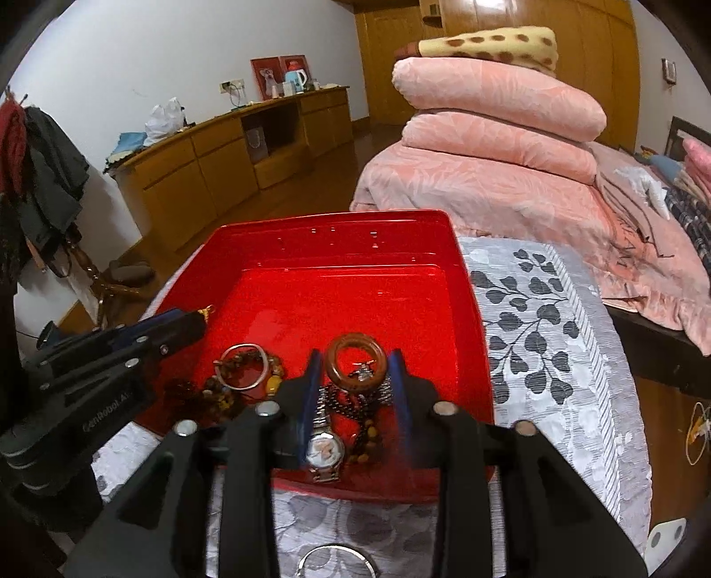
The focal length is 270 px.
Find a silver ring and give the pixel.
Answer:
(338, 561)

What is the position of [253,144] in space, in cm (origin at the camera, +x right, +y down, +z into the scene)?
(-70.1, -100.3, 156.8)

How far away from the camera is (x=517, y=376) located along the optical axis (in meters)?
0.181

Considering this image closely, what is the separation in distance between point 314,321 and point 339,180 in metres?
1.710

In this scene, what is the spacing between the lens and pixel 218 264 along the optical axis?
27.7cm

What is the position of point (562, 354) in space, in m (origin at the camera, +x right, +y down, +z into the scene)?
(0.180, 0.054, 0.184)

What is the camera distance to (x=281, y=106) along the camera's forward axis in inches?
68.87

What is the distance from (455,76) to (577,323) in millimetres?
707

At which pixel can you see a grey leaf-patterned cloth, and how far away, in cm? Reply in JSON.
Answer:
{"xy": [538, 356], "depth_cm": 18.9}

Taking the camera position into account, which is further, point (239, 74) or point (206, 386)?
point (239, 74)

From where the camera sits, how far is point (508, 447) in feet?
0.203

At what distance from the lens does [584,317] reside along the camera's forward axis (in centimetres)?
20.4

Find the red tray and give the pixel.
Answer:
(471, 285)

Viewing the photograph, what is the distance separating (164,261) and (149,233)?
0.669 feet

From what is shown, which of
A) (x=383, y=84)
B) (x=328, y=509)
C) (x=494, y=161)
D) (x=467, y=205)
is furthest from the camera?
(x=383, y=84)

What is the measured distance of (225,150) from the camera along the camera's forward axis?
137.3 cm

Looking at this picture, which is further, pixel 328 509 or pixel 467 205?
pixel 467 205

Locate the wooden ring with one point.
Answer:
[356, 361]

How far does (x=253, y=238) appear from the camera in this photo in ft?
0.938

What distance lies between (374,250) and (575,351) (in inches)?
8.85

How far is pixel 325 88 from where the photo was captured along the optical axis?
1.903 metres
